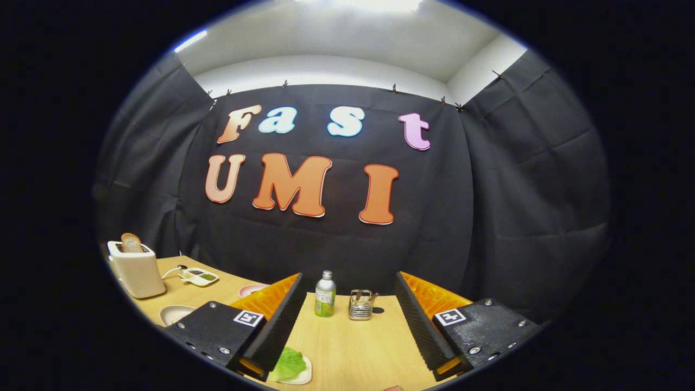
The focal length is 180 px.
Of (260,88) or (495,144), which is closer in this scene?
(495,144)

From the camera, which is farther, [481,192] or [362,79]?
[362,79]

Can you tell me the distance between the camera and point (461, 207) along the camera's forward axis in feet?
2.58

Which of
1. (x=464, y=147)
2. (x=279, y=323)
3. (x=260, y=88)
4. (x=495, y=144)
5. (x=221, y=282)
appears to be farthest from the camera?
(x=260, y=88)

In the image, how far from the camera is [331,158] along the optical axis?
2.743ft

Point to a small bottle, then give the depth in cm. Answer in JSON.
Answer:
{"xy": [325, 294], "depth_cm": 45.0}

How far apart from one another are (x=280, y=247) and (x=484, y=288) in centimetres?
100.5

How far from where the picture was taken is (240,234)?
0.76 metres

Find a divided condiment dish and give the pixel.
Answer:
(199, 276)

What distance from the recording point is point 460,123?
89.0 cm

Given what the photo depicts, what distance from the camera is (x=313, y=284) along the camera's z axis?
73.4 centimetres

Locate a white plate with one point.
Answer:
(175, 313)

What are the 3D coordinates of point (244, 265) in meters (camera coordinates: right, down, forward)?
(-0.558, 0.371, 0.735)

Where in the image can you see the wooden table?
(353, 347)

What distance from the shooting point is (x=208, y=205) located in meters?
0.78

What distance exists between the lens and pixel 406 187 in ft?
2.75

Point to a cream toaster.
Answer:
(136, 269)

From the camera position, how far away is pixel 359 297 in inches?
18.35

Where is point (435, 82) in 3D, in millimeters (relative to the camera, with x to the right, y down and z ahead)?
(754, -1270, 1142)

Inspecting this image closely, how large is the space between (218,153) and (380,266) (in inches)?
46.63

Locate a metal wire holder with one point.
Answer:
[362, 304]

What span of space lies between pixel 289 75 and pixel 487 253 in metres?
1.94

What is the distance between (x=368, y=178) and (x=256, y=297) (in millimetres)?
781
